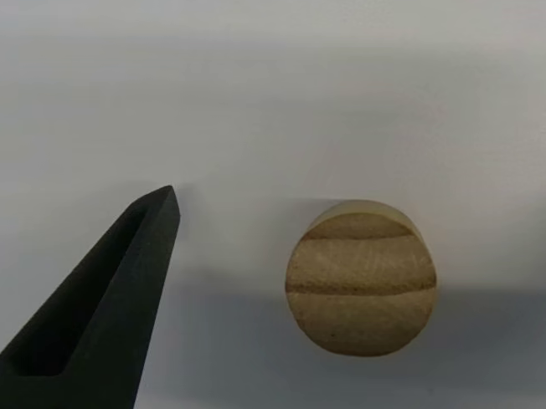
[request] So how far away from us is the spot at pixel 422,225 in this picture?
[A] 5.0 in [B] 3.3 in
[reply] A
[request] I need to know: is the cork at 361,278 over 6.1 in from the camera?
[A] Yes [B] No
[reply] B
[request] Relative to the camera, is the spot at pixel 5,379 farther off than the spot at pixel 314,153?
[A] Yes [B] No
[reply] B
